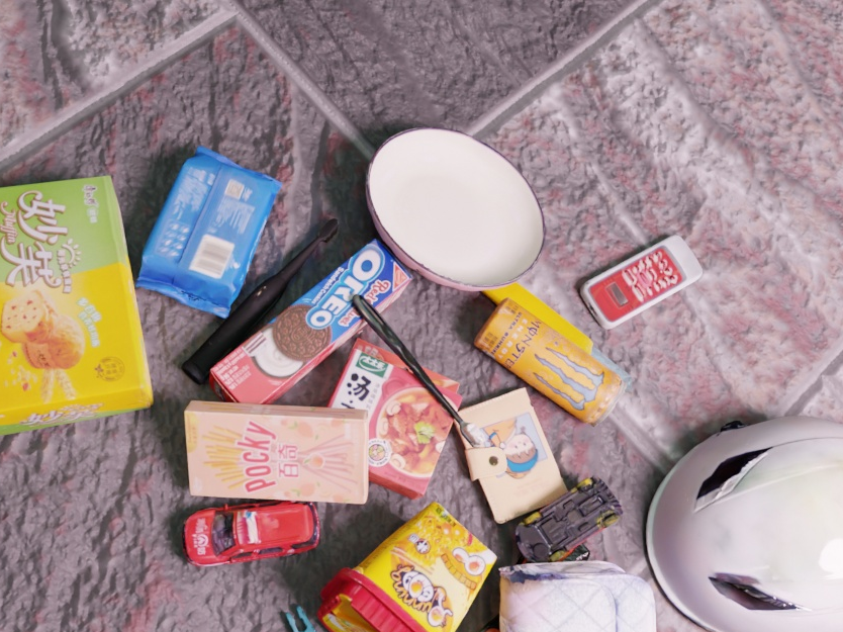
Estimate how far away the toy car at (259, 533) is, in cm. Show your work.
Edge pixels: (184, 539), (320, 524)
True size parallel to the image plane ≈ 12.0 cm
Size in the image = √((320 − 184)² + (539 − 524)²) = 137 px
Focal length ≈ 930 px
Depth = focal length × true size ÷ size in the image = 930 × 12.0 ÷ 137 = 81.5 cm
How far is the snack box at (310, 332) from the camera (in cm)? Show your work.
Edge pixels: (224, 400), (395, 259)
True size parallel to the image plane ≈ 20.8 cm
Size in the image = √((395 − 224)² + (400 − 259)²) = 222 px
Depth = focal length × true size ÷ size in the image = 930 × 20.8 ÷ 222 = 87.1 cm
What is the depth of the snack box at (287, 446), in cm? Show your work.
Edge pixels: (185, 447), (367, 457)
True size parallel to the image plane ≈ 15.8 cm
Size in the image = √((367 − 185)² + (457 − 447)²) = 182 px
Depth = focal length × true size ÷ size in the image = 930 × 15.8 ÷ 182 = 80.7 cm
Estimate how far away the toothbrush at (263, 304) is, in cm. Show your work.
Edge pixels: (338, 220), (190, 378)
True size parallel to the image plane ≈ 20.7 cm
Size in the image = √((338 − 190)² + (378 − 220)²) = 216 px
Depth = focal length × true size ÷ size in the image = 930 × 20.7 ÷ 216 = 89.1 cm
